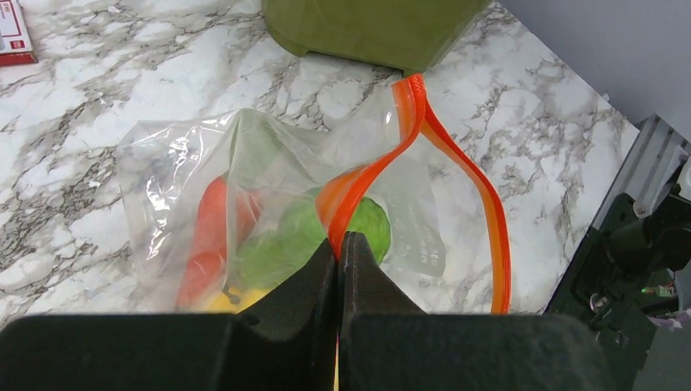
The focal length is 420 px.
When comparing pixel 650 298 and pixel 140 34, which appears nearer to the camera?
pixel 140 34

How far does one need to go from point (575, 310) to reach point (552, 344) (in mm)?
510

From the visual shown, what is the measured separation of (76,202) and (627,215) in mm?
636

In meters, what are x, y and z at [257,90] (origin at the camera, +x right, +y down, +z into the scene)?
(-0.096, -0.116, 0.459)

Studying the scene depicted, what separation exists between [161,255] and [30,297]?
9.2cm

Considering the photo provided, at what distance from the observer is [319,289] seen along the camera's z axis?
0.306 feet

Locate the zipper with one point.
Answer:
[412,131]

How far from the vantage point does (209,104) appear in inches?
17.07

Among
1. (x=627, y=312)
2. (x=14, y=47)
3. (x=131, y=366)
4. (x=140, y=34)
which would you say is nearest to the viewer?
(x=131, y=366)

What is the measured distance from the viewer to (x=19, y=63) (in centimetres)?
39.0

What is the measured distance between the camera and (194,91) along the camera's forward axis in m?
0.43

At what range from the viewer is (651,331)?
0.48 metres

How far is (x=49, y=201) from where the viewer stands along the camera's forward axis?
1.153 feet

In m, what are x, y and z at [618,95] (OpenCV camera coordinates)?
(0.468, -0.171, 0.686)

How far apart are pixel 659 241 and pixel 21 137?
2.024 ft

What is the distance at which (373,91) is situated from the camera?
1.668 ft

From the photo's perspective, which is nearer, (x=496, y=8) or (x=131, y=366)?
(x=131, y=366)

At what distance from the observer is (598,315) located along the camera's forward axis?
0.46m
